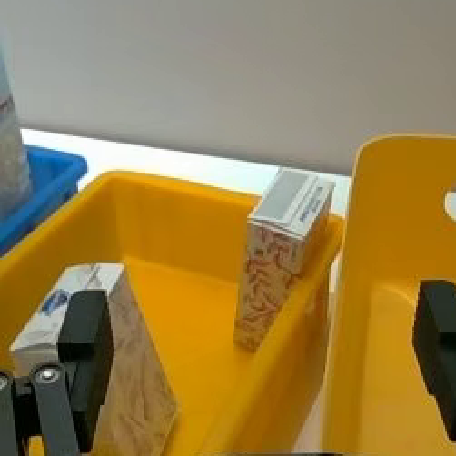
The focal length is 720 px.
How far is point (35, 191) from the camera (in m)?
0.530
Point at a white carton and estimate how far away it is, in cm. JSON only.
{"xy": [287, 222], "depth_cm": 38.7}
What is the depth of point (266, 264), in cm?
40.1
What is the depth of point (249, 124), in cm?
66.1
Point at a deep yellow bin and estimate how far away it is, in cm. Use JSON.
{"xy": [173, 231], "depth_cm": 50.5}
